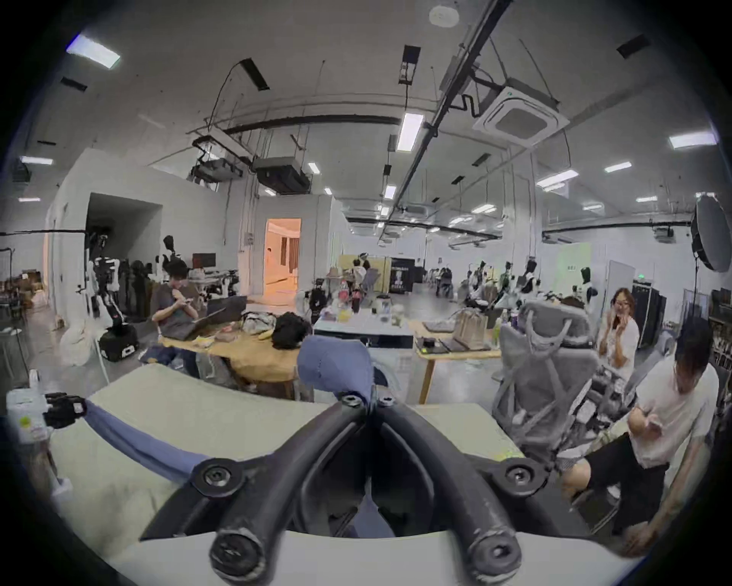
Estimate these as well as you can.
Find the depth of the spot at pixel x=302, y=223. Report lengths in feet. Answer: 19.0
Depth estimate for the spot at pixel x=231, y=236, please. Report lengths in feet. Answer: 16.8
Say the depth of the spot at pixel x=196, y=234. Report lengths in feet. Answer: 13.8
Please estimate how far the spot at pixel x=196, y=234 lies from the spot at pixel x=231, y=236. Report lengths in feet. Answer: 3.4
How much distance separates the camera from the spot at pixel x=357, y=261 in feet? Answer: 21.0
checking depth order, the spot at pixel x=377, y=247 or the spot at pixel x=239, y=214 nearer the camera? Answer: spot at pixel x=239, y=214
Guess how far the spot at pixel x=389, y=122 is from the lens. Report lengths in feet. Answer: 9.4
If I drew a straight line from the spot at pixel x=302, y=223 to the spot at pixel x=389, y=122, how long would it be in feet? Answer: 12.3
